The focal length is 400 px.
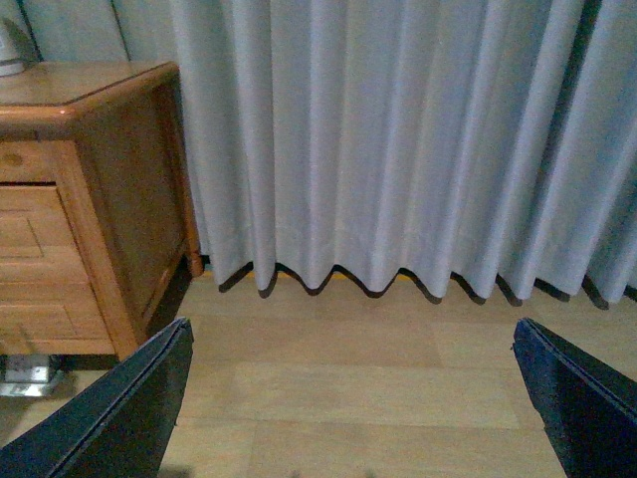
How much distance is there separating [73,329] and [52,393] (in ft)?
0.524

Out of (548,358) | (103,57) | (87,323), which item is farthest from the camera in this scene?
(103,57)

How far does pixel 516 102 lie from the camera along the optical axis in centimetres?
74.0

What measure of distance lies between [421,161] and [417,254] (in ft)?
0.755

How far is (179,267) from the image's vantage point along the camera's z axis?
41.48 inches

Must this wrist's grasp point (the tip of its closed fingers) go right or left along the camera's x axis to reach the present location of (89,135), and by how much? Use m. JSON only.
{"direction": "left", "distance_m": 0.306}

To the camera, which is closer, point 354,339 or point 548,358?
point 548,358

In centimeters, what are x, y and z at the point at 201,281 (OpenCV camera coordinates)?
(-29.7, 9.5, 100.3)

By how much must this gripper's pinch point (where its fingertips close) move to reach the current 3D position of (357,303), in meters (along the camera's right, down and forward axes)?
(0.084, 0.117, 0.830)

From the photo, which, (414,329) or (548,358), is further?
(414,329)

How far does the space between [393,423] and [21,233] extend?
63.9 centimetres

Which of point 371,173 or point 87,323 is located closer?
point 87,323

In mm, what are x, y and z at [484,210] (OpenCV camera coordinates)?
(362, -72, 864)

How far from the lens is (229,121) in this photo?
785 mm

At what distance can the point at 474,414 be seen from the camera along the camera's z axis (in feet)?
2.254

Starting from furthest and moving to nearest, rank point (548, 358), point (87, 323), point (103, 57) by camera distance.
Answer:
point (103, 57) → point (87, 323) → point (548, 358)

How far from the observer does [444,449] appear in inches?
25.01

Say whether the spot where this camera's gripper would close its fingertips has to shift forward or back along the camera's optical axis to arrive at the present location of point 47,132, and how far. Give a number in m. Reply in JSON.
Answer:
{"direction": "forward", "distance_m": 0.374}

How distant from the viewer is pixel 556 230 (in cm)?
89.8

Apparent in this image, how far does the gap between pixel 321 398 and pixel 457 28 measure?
0.689 m

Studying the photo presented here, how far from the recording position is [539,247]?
0.842 meters

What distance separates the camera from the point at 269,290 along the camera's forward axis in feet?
3.172

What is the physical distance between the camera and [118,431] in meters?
0.071

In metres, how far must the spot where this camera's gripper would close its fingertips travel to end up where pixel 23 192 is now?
0.570

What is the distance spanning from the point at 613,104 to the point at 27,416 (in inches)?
45.71

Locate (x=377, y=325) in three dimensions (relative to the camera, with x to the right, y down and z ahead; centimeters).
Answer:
(12.9, 17.9, 87.0)
